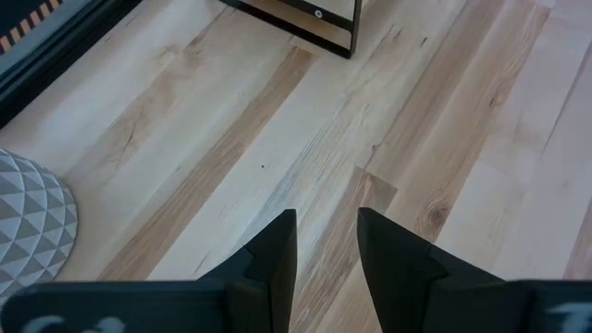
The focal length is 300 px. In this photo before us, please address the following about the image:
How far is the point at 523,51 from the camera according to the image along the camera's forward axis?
296 mm

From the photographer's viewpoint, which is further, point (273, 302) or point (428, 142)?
point (428, 142)

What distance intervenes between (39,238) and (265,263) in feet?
0.78

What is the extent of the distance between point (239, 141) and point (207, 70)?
0.307 ft

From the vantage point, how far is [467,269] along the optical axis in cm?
6.2

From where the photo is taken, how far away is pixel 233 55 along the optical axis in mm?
317

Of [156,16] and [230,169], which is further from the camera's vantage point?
[156,16]

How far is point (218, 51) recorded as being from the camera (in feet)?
1.05

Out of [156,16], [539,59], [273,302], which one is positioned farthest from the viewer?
[156,16]

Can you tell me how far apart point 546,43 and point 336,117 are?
0.23 meters

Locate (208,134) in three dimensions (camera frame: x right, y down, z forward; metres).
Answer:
(-0.085, -0.033, 0.283)

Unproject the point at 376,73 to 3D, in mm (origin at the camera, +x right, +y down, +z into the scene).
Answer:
(77, -95, 297)

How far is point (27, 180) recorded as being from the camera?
21.8cm

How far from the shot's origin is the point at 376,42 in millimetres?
311

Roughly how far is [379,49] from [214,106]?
0.18 m

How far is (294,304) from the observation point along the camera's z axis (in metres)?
0.22

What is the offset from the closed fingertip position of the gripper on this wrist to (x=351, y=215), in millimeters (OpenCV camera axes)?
(33, 19, 136)

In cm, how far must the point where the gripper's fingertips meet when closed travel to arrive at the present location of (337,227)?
13.8

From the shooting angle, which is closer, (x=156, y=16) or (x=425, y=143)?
(x=425, y=143)

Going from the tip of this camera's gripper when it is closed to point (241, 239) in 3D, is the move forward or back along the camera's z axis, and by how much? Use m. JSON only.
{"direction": "forward", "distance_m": 0.135}

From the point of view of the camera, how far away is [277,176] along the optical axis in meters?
0.26

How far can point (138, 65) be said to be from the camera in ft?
1.05

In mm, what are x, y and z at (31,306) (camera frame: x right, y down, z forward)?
(-32, 16, 36)

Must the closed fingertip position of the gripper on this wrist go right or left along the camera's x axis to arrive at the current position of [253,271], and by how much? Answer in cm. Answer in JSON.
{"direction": "left", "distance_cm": 1.9}

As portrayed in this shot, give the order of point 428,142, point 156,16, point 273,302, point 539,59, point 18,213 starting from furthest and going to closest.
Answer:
point 156,16 → point 539,59 → point 428,142 → point 18,213 → point 273,302

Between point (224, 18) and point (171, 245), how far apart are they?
0.828 feet

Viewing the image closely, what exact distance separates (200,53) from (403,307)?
324mm
